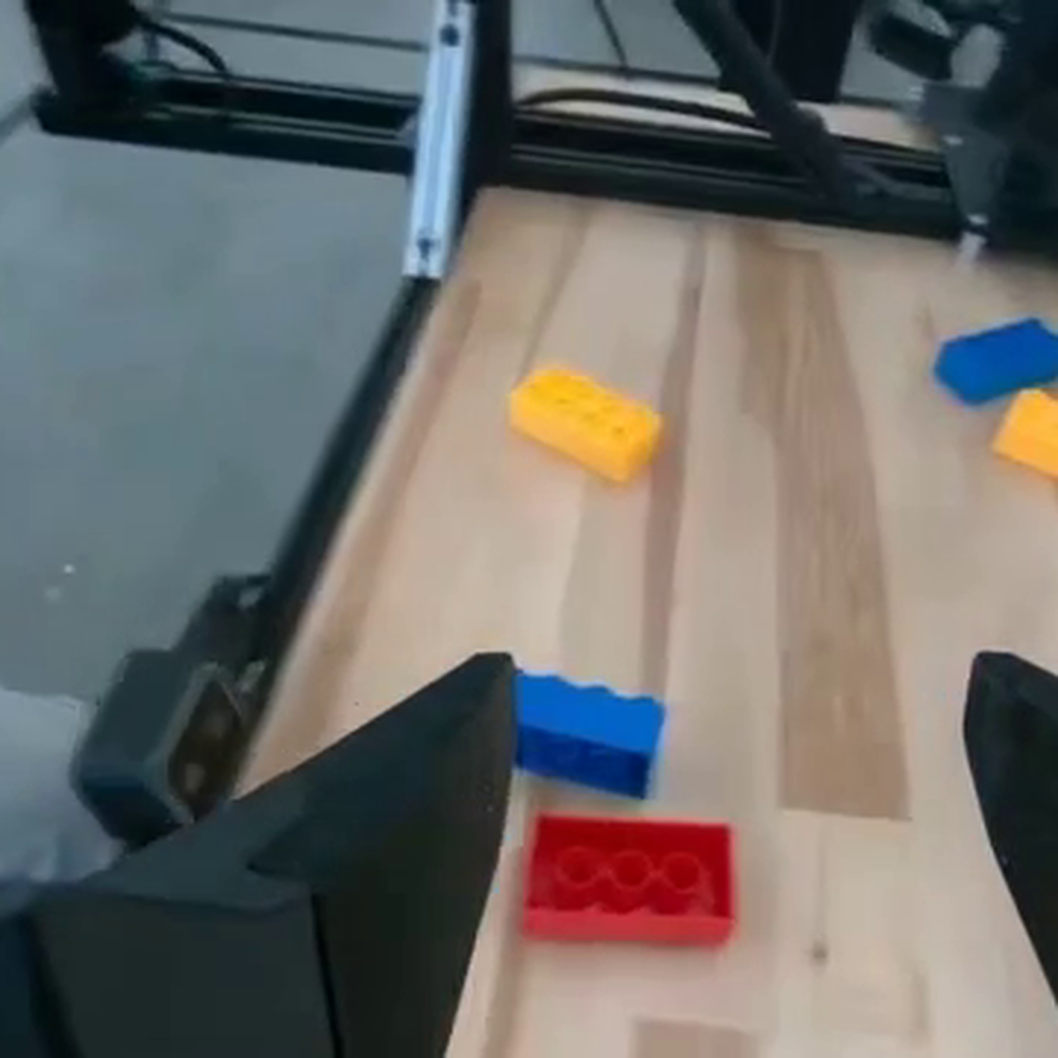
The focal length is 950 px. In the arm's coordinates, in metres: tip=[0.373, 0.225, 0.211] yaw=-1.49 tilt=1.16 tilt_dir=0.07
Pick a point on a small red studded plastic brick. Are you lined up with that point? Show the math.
Small red studded plastic brick: pixel (627, 880)
Going straight down, the gripper lands: below the picture
Error right in the picture ~ -0.010 m
Error up in the picture ~ 0.069 m
Picture right, in the arm's axes = (cos(yaw), sin(yaw)) = (cos(-1.49), sin(-1.49)) = (0.081, -0.997)
Picture up, in the arm's axes = (-sin(yaw), cos(yaw)) = (0.997, 0.081)
Move = error right * picture right + error up * picture up = -0.010 * (0.081, -0.997) + 0.069 * (0.997, 0.081) = (0.068, 0.016) m
Target = tip + move = (0.373, 0.225) + (0.068, 0.016) = (0.441, 0.241) m
Length of the move = sqrt(0.068**2 + 0.016**2) = 0.070 m
Lined up (within 0.02 m)? 0.070 >= 0.02, so no
